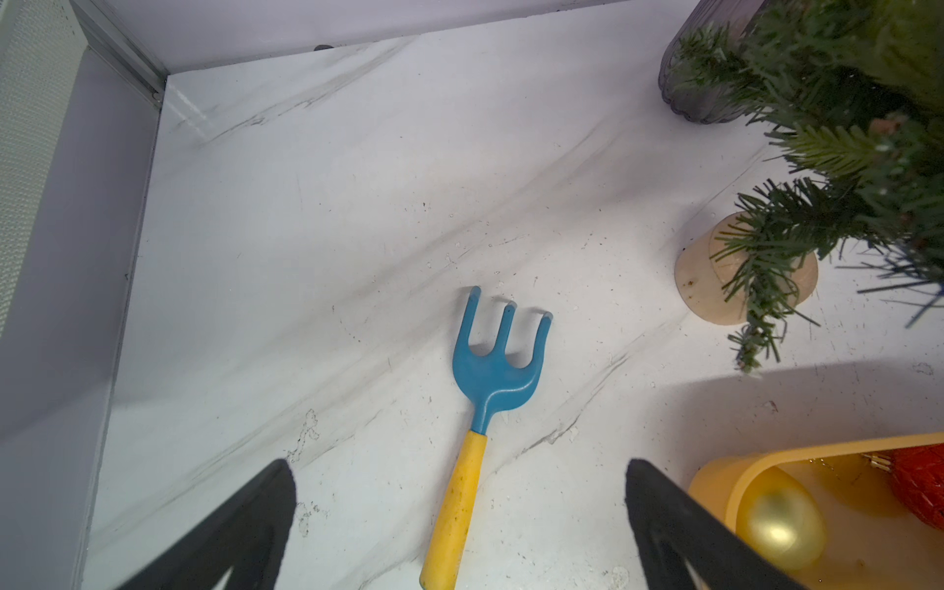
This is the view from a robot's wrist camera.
In the gripper's camera frame, the direction toward the gold ornament is down.
To point right at the yellow handle, I need to shift 1.5 centimeters to the left and 16.9 centimeters down.
The remaining forward travel before the fingers are even with the yellow handle is 6.5 centimeters.
The lateral offset of the gold ornament from the gripper fingertips is 19.7 centimeters to the right.
In the pointing direction, the distance still to close between the jaws and the gold ornament is 5.9 centimeters.
